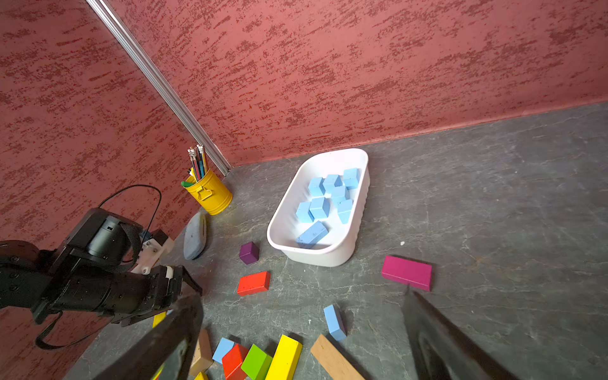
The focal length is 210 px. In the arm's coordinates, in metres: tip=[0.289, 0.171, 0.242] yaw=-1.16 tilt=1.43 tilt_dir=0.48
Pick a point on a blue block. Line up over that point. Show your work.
Blue block: pixel (332, 314)
Going straight down, the gripper lands: below the image
Offset right in the image ~ -0.052 m
Offset up in the image ~ 0.093 m
Image right, in the arm's axes = (cos(yaw), sin(yaw)) = (cos(-1.16), sin(-1.16)) = (0.399, -0.917)
Image up, in the arm's axes = (-sin(yaw), cos(yaw)) = (0.917, 0.399)
Move = offset right * image right + offset up * image up = -0.052 * (0.399, -0.917) + 0.093 * (0.917, 0.399) = (0.065, 0.085) m
Goal = tip + move = (0.289, 0.171) + (0.065, 0.085) = (0.354, 0.256) m
Distance to move = sqrt(0.065**2 + 0.085**2) = 0.107 m
Lined up to begin with (within 0.02 m)? 0.107 >= 0.02, so no
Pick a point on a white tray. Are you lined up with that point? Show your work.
White tray: pixel (330, 252)
Going straight down, the gripper lands: below the image
Offset right in the image ~ -0.036 m
Offset up in the image ~ 0.163 m
Image right, in the arm's axes = (cos(yaw), sin(yaw)) = (cos(-1.16), sin(-1.16)) = (0.399, -0.917)
Image up, in the arm's axes = (-sin(yaw), cos(yaw)) = (0.917, 0.399)
Move = offset right * image right + offset up * image up = -0.036 * (0.399, -0.917) + 0.163 * (0.917, 0.399) = (0.135, 0.098) m
Goal = tip + move = (0.289, 0.171) + (0.135, 0.098) = (0.424, 0.269) m
Distance to move = sqrt(0.135**2 + 0.098**2) = 0.167 m
Lined up (within 0.02 m)? 0.167 >= 0.02, so no
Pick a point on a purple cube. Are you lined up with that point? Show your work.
Purple cube: pixel (250, 251)
Going straight down, the gripper lands: below the image
Offset right in the image ~ -0.212 m
Offset up in the image ~ 0.241 m
Image right, in the arm's axes = (cos(yaw), sin(yaw)) = (cos(-1.16), sin(-1.16)) = (0.399, -0.917)
Image up, in the arm's axes = (-sin(yaw), cos(yaw)) = (0.917, 0.399)
Move = offset right * image right + offset up * image up = -0.212 * (0.399, -0.917) + 0.241 * (0.917, 0.399) = (0.136, 0.291) m
Goal = tip + move = (0.289, 0.171) + (0.136, 0.291) = (0.425, 0.462) m
Distance to move = sqrt(0.136**2 + 0.291**2) = 0.321 m
Lined up (within 0.02 m)? 0.321 >= 0.02, so no
